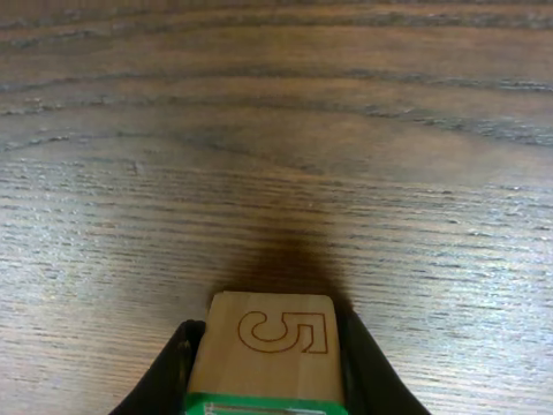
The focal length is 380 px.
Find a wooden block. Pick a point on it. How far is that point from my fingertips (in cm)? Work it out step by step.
Where the fingertips would meet: at (257, 341), depth ~ 9.5 cm
Wooden block: at (269, 347), depth ~ 7.6 cm
Ahead = object depth - fingertip depth = 7.6 - 9.5 = -1.9 cm
Right of the fingertips ~ 0.3 cm
Down from the fingertips ~ -0.5 cm
Total distance = sqrt(ahead**2 + right**2 + down**2) = sqrt((-1.9)**2 + 0.3**2 + (-0.5)**2) = 2.0 cm
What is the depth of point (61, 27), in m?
0.070
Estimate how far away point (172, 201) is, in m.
0.084
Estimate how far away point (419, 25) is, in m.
0.064
